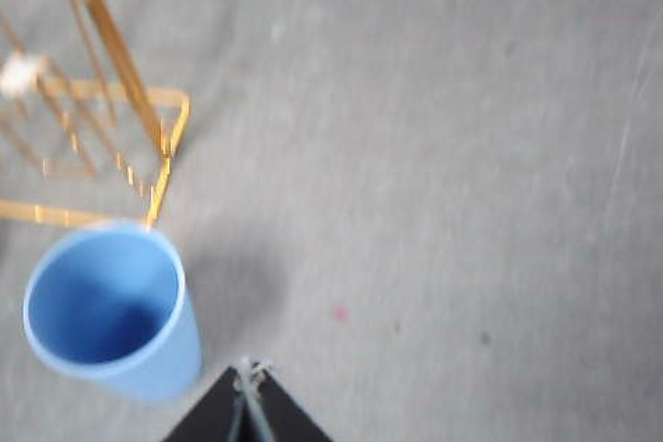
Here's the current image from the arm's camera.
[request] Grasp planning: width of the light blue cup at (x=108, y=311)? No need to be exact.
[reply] about 0.08 m
